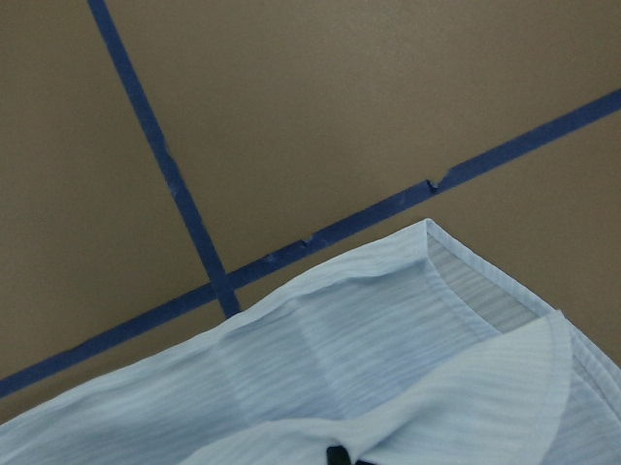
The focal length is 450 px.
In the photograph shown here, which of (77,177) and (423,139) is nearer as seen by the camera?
(423,139)

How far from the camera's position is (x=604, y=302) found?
0.221m

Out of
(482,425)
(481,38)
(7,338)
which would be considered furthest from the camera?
(7,338)

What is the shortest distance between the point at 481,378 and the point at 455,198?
91 millimetres

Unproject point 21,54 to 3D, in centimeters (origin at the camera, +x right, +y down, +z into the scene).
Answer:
(-17.9, -10.9, 27.6)

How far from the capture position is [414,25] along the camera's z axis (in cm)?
24.3

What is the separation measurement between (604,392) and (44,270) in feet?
1.007

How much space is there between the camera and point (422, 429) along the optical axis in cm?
22.3

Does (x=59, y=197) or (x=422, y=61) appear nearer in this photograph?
(x=422, y=61)

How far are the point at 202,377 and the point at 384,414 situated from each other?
3.87 inches

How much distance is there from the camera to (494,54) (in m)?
0.236

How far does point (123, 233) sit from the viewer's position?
258mm

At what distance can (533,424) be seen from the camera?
211mm

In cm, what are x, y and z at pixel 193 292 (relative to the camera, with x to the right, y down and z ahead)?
(-6.6, 3.4, 25.0)

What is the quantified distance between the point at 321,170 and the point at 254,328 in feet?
0.304

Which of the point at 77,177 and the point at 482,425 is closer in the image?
the point at 482,425

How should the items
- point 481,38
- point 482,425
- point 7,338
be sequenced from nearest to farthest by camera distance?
point 482,425 < point 481,38 < point 7,338

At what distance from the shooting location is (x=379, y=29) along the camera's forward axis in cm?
24.6

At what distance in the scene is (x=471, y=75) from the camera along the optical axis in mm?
237

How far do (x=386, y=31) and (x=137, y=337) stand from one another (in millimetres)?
219

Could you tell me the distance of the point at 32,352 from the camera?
0.261 meters

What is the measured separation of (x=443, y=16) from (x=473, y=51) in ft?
0.083

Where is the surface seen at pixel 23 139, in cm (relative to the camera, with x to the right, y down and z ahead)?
(-17.5, -5.6, 27.1)
